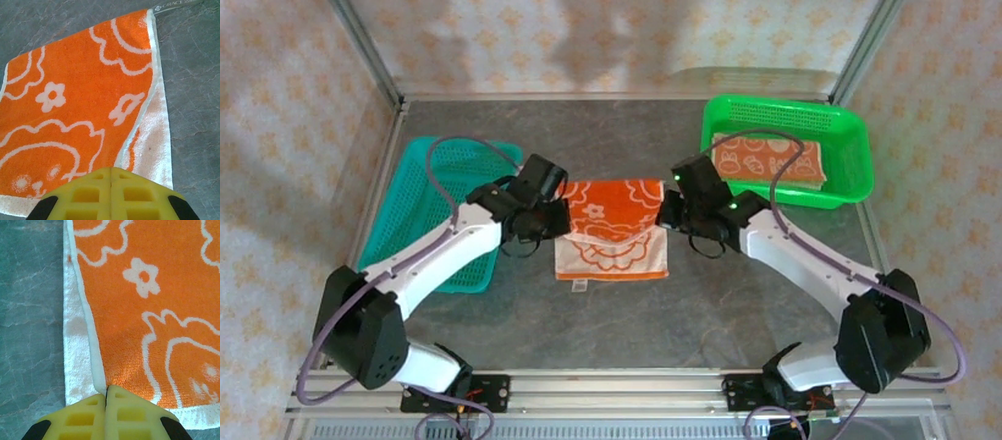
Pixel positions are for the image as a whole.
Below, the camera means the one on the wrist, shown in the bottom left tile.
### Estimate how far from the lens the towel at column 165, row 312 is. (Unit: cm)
20.8 centimeters

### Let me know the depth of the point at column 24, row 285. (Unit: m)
0.188 meters

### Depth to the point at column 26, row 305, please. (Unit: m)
0.189 meters

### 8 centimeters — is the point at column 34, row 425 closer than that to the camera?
yep

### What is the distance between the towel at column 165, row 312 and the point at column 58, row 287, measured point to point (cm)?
12.3 centimeters

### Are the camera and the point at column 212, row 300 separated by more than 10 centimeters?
yep

